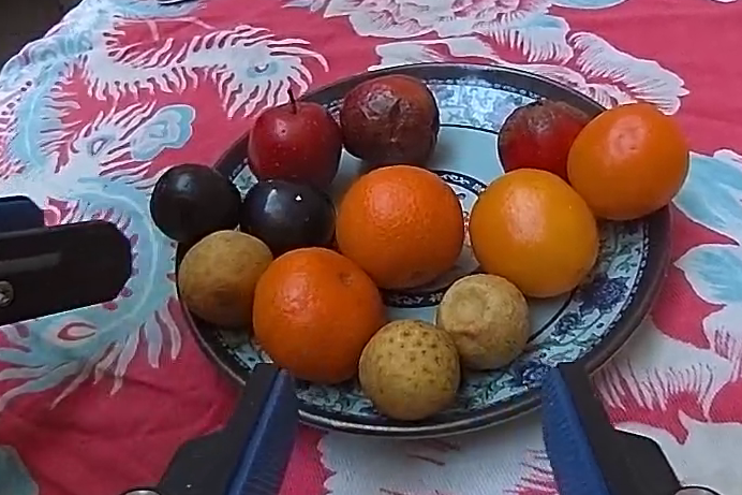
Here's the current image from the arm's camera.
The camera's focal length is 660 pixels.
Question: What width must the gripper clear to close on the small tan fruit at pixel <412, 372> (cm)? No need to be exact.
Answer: 2 cm, roughly.

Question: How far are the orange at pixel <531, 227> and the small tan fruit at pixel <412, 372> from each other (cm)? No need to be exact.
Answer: Around 5 cm, point to point.

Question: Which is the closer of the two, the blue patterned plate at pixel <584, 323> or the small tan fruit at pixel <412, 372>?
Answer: The small tan fruit is nearer the lens.

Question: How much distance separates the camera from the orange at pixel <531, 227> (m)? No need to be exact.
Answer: The camera is 0.17 m from the orange at pixel <531, 227>.

